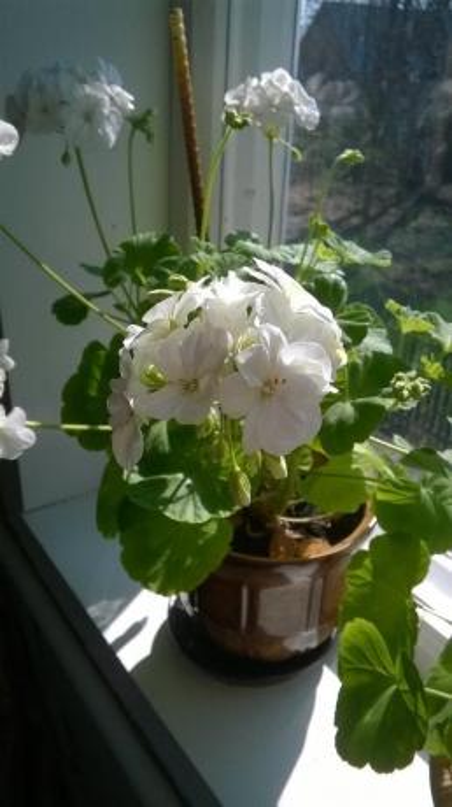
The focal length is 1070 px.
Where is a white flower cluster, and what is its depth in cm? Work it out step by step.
Pixel: (230, 362)
Opposite edges: (111, 395), (340, 334)
Span in the image = sqrt((340 - 111)^2 + (395 - 334)^2) = 237 px
True span: about 13.0 cm
Depth = focal length * true span / span in the image = 1070 * 13.0 / 237 = 58.7 cm
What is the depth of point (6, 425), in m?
0.664
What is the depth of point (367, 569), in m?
0.706
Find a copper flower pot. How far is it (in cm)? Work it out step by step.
Pixel: (275, 600)
Opposite edges: (205, 628), (368, 530)
Span in the image = sqrt((368 - 205)^2 + (628 - 530)^2) = 190 px
True span: about 13.9 cm
Depth = focal length * true span / span in the image = 1070 * 13.9 / 190 = 78.3 cm
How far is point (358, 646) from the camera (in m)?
0.652
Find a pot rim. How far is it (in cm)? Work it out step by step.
Pixel: (317, 558)
Opposite edges: (225, 558), (374, 525)
Span in the image = sqrt((374 - 225)^2 + (558 - 525)^2) = 153 px
True span: about 11.2 cm
Depth = focal length * true span / span in the image = 1070 * 11.2 / 153 = 78.3 cm
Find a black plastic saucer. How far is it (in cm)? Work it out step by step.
Pixel: (228, 660)
Opposite edges: (170, 628), (293, 674)
Span in the image = sqrt((293 - 170)^2 + (674 - 628)^2) = 131 px
True span: about 10.3 cm
Depth = focal length * true span / span in the image = 1070 * 10.3 / 131 = 84.1 cm
